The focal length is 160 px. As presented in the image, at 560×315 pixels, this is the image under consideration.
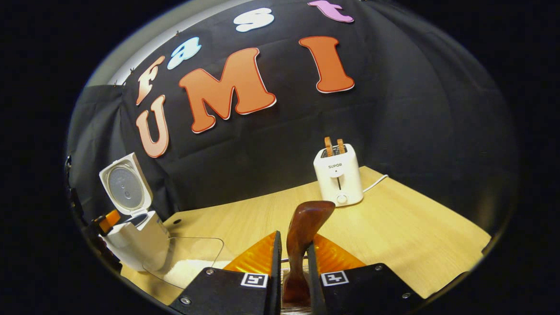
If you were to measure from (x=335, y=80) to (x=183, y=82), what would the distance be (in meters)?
0.660

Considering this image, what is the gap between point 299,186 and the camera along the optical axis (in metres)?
0.678

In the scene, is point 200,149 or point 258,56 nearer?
point 258,56

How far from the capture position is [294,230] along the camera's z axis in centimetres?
9.6

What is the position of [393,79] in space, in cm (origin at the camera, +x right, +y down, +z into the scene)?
(45.3, -37.5, 42.5)

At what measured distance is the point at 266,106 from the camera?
1.819 ft

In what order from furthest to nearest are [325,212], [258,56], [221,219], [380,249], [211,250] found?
[221,219] > [258,56] > [211,250] > [380,249] > [325,212]

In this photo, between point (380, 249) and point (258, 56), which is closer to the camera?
point (380, 249)

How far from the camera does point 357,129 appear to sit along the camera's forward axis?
57.5cm

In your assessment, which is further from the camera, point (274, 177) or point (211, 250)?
point (274, 177)

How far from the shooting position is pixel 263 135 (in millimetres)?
596

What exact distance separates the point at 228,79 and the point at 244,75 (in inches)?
2.76

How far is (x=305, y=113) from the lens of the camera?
1.841 feet

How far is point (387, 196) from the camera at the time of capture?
0.386 meters

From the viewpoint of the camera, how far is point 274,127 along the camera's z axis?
1.918 ft

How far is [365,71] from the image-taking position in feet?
1.577

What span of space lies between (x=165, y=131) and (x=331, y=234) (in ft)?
2.731

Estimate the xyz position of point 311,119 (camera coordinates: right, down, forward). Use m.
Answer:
(0.120, -0.167, 0.568)

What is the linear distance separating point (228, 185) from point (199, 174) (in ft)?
0.524

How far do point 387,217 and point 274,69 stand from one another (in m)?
0.667

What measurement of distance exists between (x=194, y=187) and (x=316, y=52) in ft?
2.936

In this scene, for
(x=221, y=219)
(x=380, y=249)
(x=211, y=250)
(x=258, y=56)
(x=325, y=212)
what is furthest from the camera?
(x=221, y=219)

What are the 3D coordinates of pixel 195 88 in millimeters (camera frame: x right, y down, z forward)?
(-367, -339, 531)
